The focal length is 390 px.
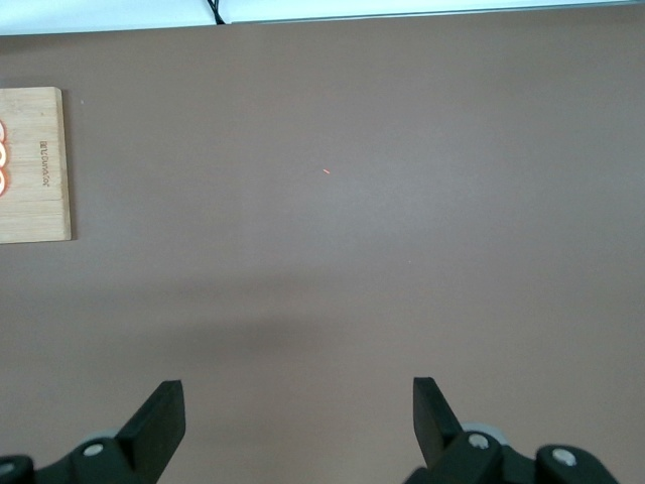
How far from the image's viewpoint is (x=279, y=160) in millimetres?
621

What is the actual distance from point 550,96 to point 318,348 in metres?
0.551

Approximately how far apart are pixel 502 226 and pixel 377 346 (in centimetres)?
28.0

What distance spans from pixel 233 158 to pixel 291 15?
0.244 m

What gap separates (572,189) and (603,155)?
72mm

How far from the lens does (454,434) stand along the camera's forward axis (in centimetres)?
11.3

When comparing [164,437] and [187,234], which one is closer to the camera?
[164,437]

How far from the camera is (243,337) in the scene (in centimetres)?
63.0

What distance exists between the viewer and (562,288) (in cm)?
63.0

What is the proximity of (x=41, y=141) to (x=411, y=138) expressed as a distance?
0.581 meters

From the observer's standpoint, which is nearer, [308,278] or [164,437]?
[164,437]

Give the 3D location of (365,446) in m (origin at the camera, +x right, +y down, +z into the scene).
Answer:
(0.066, 0.332, 0.636)

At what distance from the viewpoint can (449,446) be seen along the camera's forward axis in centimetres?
10.7

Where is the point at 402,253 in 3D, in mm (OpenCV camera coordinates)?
(125, 16, 627)

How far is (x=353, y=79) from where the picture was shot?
24.35 inches

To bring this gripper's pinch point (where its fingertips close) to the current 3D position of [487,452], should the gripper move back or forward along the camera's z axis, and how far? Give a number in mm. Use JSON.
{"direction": "back", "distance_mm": 65}

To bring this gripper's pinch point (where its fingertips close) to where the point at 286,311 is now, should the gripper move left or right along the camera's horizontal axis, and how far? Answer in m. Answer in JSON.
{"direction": "left", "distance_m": 0.051}

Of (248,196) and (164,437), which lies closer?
(164,437)

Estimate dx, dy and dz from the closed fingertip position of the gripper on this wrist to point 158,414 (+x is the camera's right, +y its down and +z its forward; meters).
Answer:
(-0.043, -0.004, -0.038)

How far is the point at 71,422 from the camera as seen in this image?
0.632 meters

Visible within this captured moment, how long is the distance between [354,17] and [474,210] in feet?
1.188

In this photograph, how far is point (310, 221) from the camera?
2.049 ft

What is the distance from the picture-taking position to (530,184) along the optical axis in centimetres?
62.5

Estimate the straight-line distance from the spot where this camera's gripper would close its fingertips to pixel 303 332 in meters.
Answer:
0.474

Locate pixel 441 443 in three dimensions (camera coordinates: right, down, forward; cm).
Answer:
(3.4, 5.9, 11.4)
